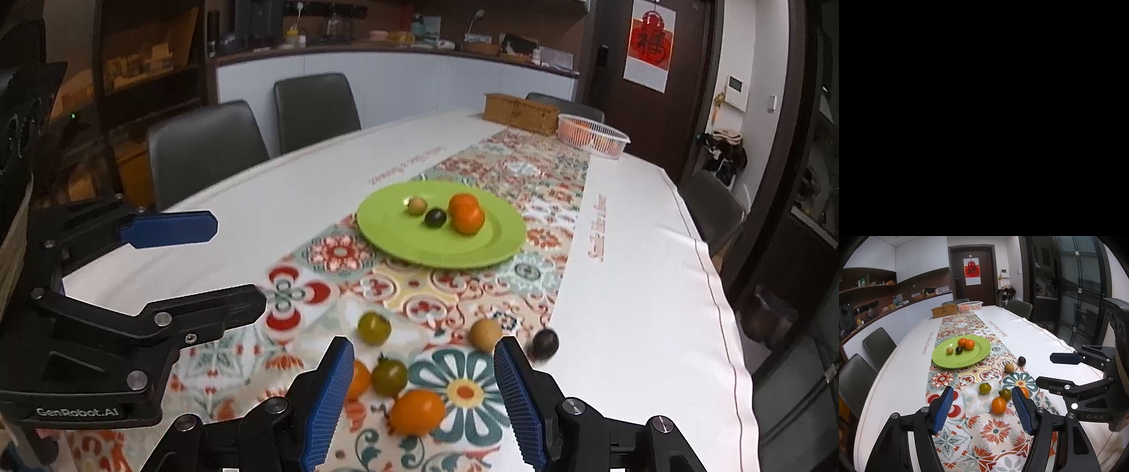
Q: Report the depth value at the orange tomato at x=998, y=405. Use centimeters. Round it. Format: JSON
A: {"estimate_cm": 20}
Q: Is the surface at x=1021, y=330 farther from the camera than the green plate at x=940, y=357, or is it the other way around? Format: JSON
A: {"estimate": "surface at x=1021, y=330"}
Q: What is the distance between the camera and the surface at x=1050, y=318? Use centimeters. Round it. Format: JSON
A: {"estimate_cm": 208}
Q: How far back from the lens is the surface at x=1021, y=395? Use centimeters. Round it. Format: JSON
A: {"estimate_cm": 10}
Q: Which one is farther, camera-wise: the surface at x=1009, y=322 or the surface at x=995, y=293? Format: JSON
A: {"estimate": "surface at x=995, y=293"}
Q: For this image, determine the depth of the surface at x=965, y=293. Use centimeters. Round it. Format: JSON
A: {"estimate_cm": 215}
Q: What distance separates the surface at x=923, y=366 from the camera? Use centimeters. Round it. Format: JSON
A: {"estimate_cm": 37}
